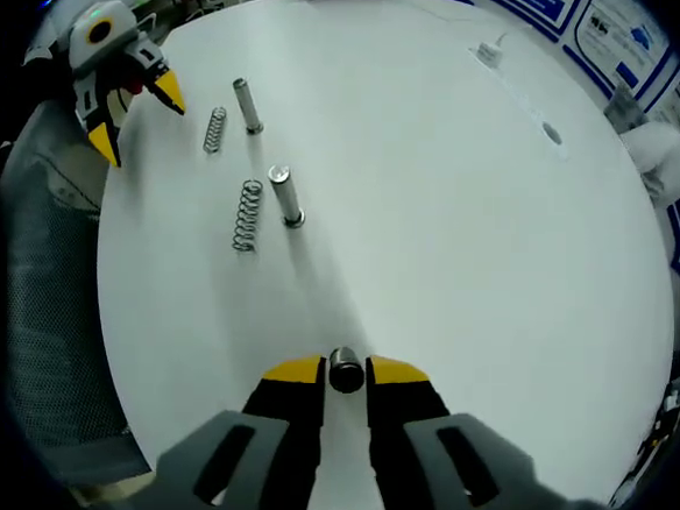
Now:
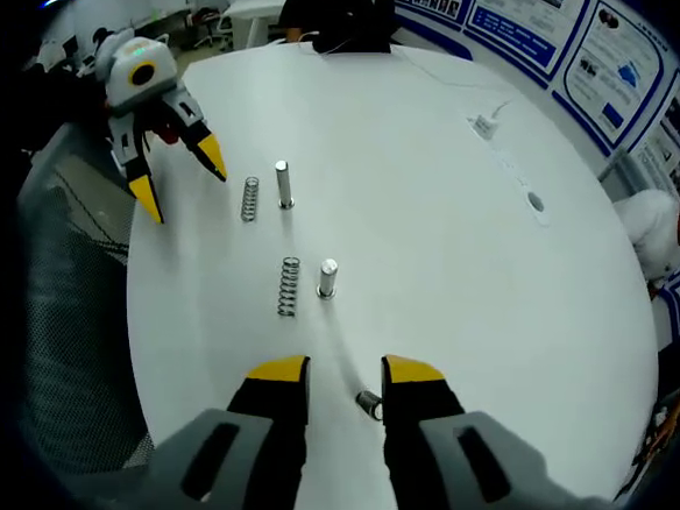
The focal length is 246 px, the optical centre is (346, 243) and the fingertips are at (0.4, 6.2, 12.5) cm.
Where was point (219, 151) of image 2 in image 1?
[177, 86]
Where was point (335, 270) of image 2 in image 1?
[289, 177]
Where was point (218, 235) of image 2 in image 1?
[181, 172]
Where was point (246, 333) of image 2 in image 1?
[201, 274]
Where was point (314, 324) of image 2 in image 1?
[280, 259]
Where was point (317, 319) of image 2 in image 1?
[283, 253]
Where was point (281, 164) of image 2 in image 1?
[238, 79]
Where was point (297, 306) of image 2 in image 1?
[258, 238]
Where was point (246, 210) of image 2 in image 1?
[210, 140]
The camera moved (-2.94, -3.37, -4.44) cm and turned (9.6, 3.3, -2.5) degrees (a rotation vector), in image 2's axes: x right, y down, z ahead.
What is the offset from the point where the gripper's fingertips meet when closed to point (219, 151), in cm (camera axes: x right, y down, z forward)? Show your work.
Match in image 1: (177, 86)
Lens distortion: too large to triangulate
Depth by eye ≈ 19.8 cm
Right of the camera ≈ -11.9 cm
Down from the camera ≈ -8.6 cm
Offset = (right, down, depth) - fingertips = (-11.9, -8.6, 19.8) - (0.4, 6.2, 12.5) = (-12.3, -14.8, 7.3) cm
If I closed now, would that point be between the fingertips? no
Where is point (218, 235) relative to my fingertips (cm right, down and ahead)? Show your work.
Match in image 1: (181, 172)
Lens distortion: too large to triangulate
Depth by eye ≈ 22.9 cm
Right of the camera ≈ -13.2 cm
Down from the camera ≈ -0.8 cm
Offset = (right, down, depth) - fingertips = (-13.2, -0.8, 22.9) - (0.4, 6.2, 12.5) = (-13.6, -7.0, 10.4) cm
If I closed now, would that point be between the fingertips? no
